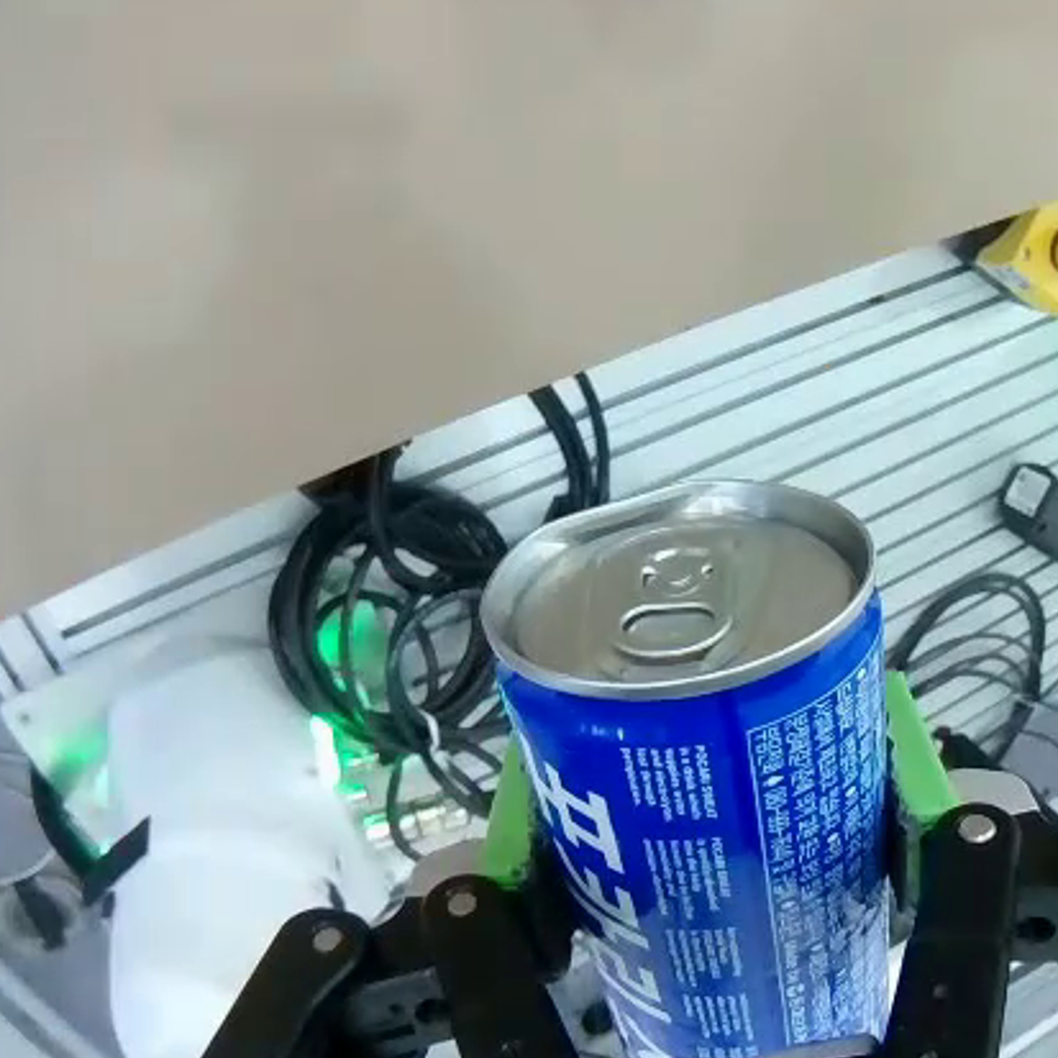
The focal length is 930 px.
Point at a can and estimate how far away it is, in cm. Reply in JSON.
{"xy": [687, 634], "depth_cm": 10.7}
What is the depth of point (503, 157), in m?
0.305
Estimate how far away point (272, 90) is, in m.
0.267
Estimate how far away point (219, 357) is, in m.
0.298
